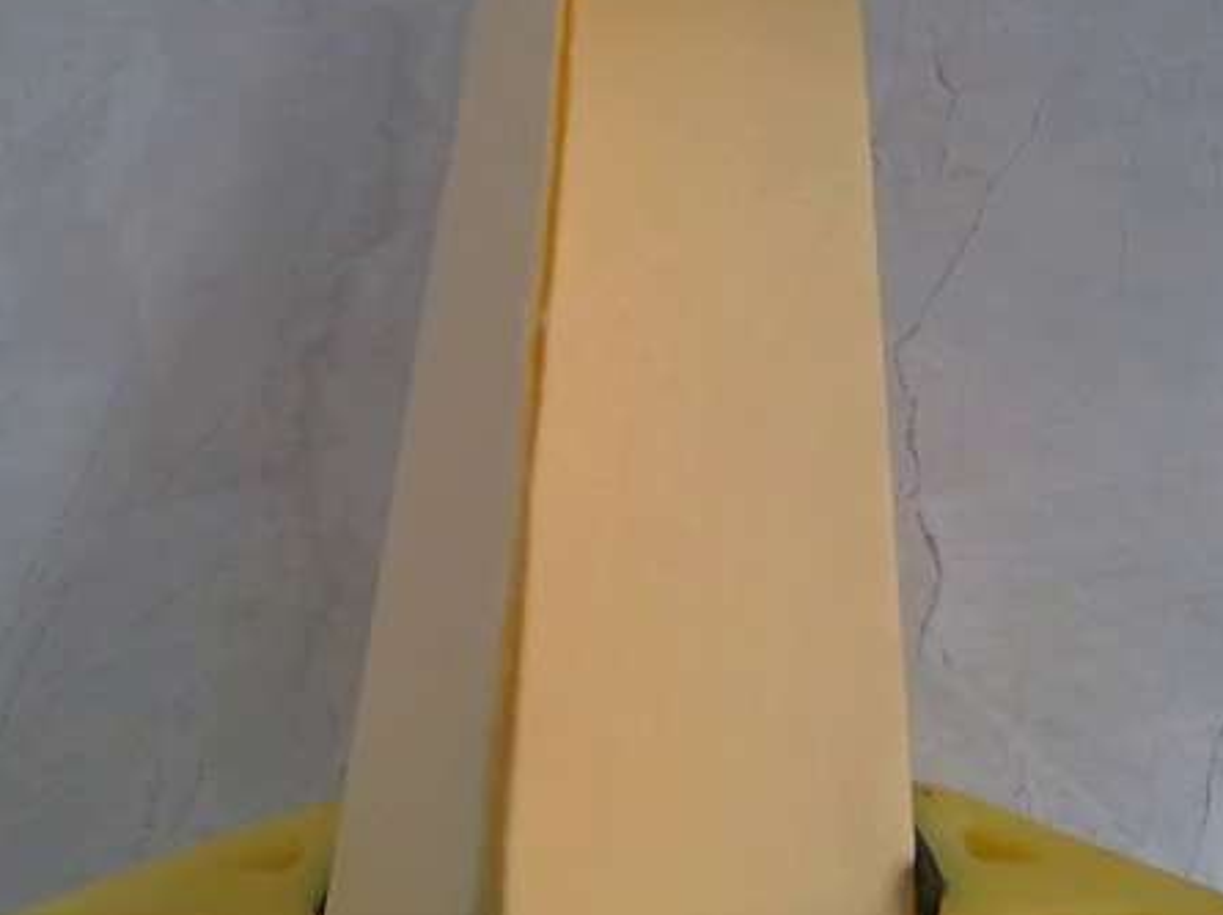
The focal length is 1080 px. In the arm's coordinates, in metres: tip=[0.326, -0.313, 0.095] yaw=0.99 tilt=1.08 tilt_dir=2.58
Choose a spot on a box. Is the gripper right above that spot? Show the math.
Box: pixel (691, 506)
Where the gripper would land: (628, 862)
Error right in the image ≈ 0.005 m
Error up in the image ≈ 0.021 m
Image right, in the arm's axes = (cos(yaw), sin(yaw)) = (cos(0.99), sin(0.99)) = (0.549, 0.836)
Image up, in the arm's axes = (-sin(yaw), cos(yaw)) = (-0.836, 0.549)
Move = error right × image right + error up × image up = 0.005 × (0.549, 0.836) + 0.021 × (-0.836, 0.549) = (-0.015, 0.016) m
Target = tip + move = (0.326, -0.313) + (-0.015, 0.016) = (0.311, -0.297) m
Distance to move = √((-0.015)² + 0.016²) = 0.022 m
Lined up (within 0.02 m)? 0.022 ≥ 0.02, so no
